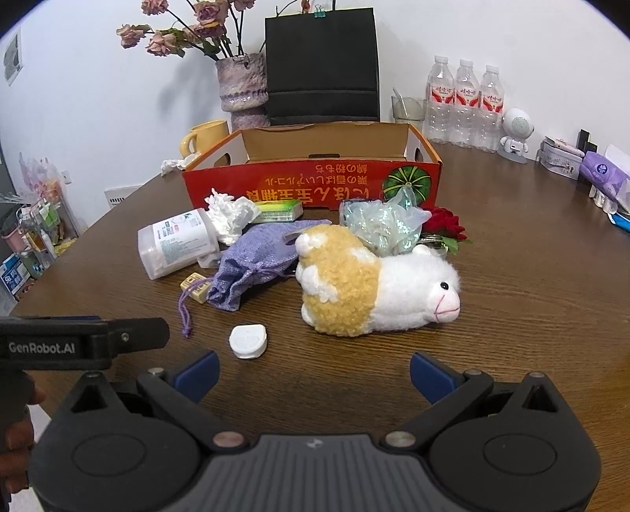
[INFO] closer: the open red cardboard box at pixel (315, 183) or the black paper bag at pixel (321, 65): The open red cardboard box.
